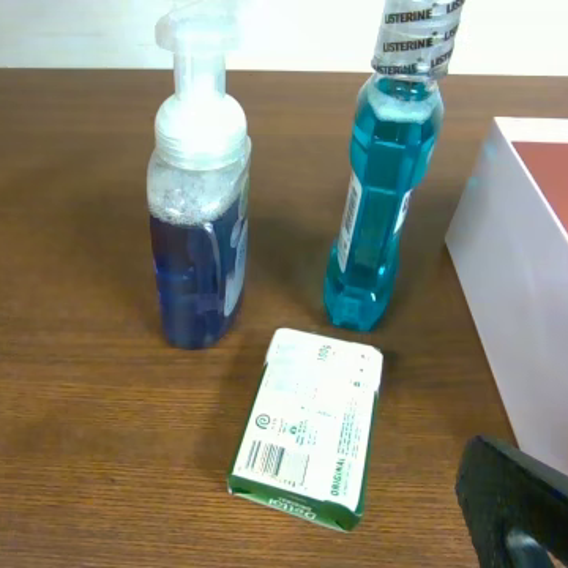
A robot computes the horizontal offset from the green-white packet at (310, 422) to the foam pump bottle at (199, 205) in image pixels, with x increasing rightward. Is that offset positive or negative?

negative

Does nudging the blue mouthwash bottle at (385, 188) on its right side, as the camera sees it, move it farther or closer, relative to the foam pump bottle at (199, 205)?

closer

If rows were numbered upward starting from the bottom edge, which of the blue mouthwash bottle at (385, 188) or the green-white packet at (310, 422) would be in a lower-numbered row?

the green-white packet

